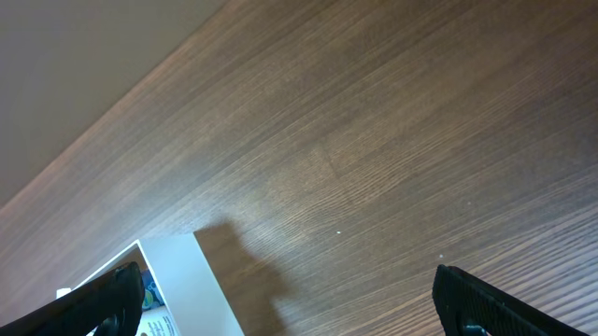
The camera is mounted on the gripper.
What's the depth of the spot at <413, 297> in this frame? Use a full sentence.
Seen from the camera, the spot at <413, 297> lies at a depth of 0.348m.

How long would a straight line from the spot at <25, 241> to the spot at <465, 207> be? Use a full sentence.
The vector from the spot at <25, 241> to the spot at <465, 207> has a length of 0.762m.

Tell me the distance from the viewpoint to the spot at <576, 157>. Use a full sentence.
From the viewpoint of this photo, the spot at <576, 157> is 0.314m away.

